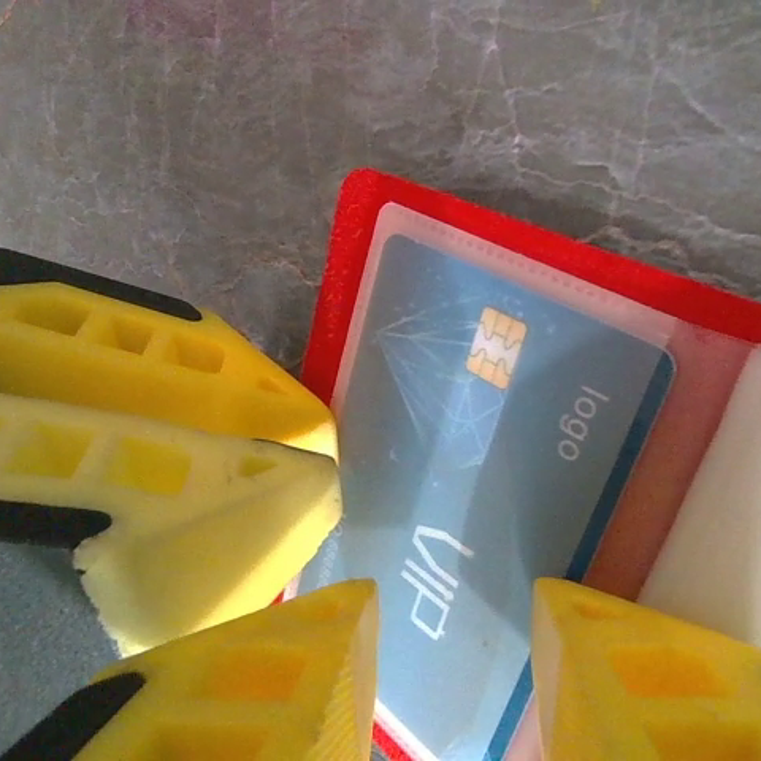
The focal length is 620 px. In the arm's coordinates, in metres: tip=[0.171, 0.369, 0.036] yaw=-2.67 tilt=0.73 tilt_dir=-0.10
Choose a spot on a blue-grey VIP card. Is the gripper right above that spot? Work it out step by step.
Blue-grey VIP card: at (500, 408)
Going straight down, the gripper lands at: (489, 589)
Error right in the image ≈ 0.003 m
Error up in the image ≈ 0.030 m
Image right, in the arm's axes = (cos(yaw), sin(yaw)) = (cos(-2.67), sin(-2.67)) = (-0.891, -0.454)
Image up, in the arm's axes = (-sin(yaw), cos(yaw)) = (0.454, -0.891)
Move = error right * image right + error up * image up = 0.003 * (-0.891, -0.454) + 0.030 * (0.454, -0.891) = (0.011, -0.028) m
Goal = tip + move = (0.171, 0.369) + (0.011, -0.028) = (0.182, 0.341) m
Distance to move = sqrt(0.011^2 + (-0.028)^2) = 0.030 m
Lined up (within 0.02 m)? 0.030 >= 0.02, so no
